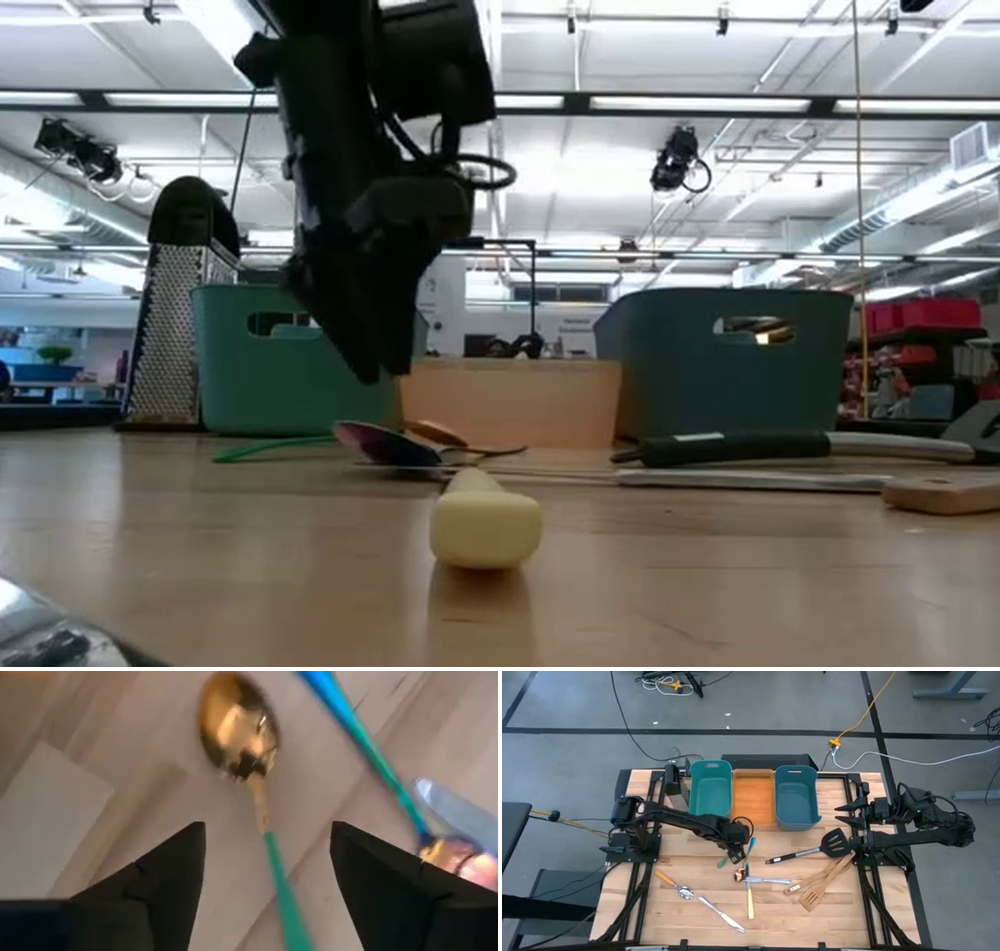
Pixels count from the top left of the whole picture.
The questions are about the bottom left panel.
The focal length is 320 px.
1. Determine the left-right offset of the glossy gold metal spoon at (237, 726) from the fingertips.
Left 12 mm.
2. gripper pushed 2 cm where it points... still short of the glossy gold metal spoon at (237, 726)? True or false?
True.
